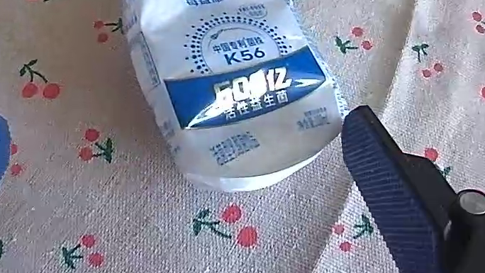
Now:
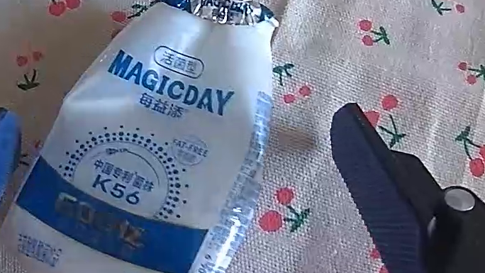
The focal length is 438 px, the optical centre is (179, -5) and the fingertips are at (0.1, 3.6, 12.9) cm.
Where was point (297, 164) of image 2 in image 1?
[439, 128]
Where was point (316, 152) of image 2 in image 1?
[451, 119]
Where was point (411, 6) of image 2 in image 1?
out of view
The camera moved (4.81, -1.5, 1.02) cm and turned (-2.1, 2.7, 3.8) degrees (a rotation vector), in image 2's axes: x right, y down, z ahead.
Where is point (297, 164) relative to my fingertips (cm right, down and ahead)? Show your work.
In image 1: (439, 128)
Lens distortion: too large to triangulate
Depth ≈ 11.6 cm
Right of the camera ≈ 3.4 cm
Down from the camera ≈ 4.9 cm
From the fingertips = (right, down, depth) - fingertips = (3.4, 4.9, 11.6) - (0.1, 3.6, 12.9) = (3.3, 1.3, -1.3) cm
Between the fingers? maybe
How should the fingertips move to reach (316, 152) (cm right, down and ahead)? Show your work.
In image 1: (451, 119)
Lens distortion: too large to triangulate
Depth ≈ 11.8 cm
Right of the camera ≈ 4.0 cm
Down from the camera ≈ 4.6 cm
From the fingertips = (right, down, depth) - fingertips = (4.0, 4.6, 11.8) - (0.1, 3.6, 12.9) = (3.9, 1.0, -1.1) cm
Between the fingers? maybe
